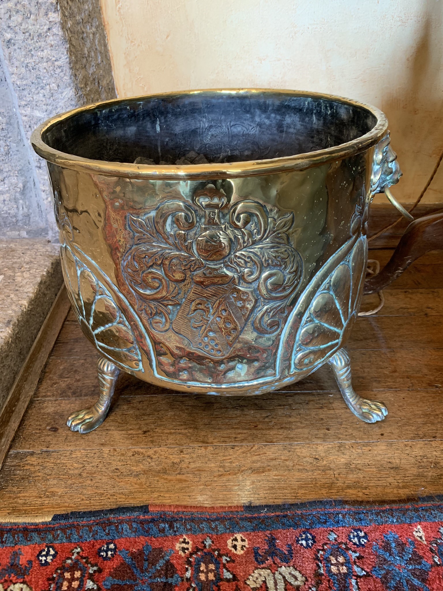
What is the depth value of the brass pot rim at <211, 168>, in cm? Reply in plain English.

The estimated depth of the brass pot rim at <211, 168> from the camera is 68.2 cm.

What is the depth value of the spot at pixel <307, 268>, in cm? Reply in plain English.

The estimated depth of the spot at pixel <307, 268> from the camera is 77.7 cm.

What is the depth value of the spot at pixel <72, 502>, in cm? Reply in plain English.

The estimated depth of the spot at pixel <72, 502> from the camera is 89.0 cm.

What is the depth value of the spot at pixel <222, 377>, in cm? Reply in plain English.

The estimated depth of the spot at pixel <222, 377> from the camera is 83.8 cm.

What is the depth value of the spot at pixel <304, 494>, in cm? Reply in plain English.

The estimated depth of the spot at pixel <304, 494> from the camera is 88.5 cm.

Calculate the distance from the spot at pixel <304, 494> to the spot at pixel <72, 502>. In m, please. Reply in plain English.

The spot at pixel <304, 494> and the spot at pixel <72, 502> sit about 0.328 m from each other.

